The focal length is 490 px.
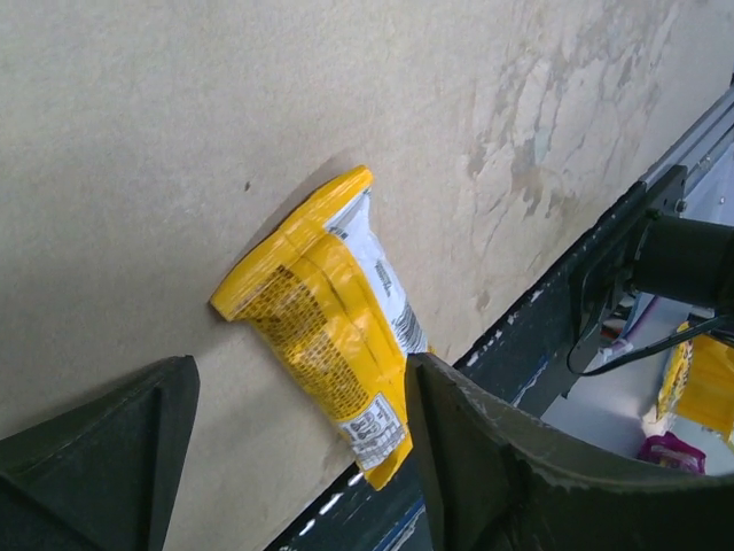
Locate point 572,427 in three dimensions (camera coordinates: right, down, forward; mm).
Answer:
(181, 134, 448)

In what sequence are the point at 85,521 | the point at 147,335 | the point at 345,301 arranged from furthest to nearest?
1. the point at 345,301
2. the point at 147,335
3. the point at 85,521

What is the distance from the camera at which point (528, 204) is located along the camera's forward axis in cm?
28.3

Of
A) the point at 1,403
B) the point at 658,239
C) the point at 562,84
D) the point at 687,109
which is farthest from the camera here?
the point at 687,109

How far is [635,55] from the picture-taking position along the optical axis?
0.33 meters

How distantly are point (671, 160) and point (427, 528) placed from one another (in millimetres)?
376

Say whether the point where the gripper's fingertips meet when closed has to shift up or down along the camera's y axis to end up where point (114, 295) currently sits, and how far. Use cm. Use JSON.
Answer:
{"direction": "up", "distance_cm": 2.1}

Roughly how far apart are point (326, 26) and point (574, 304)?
28.0 cm

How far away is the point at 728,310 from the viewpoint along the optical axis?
346 mm

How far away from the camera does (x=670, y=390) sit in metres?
0.68

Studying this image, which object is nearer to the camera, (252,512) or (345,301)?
(345,301)

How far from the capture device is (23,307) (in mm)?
110

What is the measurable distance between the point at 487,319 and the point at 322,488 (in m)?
0.13

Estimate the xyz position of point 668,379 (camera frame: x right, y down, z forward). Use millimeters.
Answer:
(388, 135, 666)

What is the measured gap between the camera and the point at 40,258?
0.11 m

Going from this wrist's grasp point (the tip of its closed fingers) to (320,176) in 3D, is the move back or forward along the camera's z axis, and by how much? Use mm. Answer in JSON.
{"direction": "forward", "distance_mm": 20}

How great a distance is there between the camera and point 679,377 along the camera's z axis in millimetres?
673

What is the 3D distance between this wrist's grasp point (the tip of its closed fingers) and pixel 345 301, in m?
0.03

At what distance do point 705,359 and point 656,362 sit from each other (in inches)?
7.86

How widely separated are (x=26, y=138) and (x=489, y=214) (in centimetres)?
20.4

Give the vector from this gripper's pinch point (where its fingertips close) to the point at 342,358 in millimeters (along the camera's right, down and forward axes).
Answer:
(11, 3, 25)

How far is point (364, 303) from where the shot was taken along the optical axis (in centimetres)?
17.0

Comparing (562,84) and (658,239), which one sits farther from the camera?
(658,239)

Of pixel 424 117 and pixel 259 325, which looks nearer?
pixel 259 325

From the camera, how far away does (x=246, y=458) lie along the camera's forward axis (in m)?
0.18

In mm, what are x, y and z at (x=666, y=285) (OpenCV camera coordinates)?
(223, 7, 384)

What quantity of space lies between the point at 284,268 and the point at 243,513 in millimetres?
102
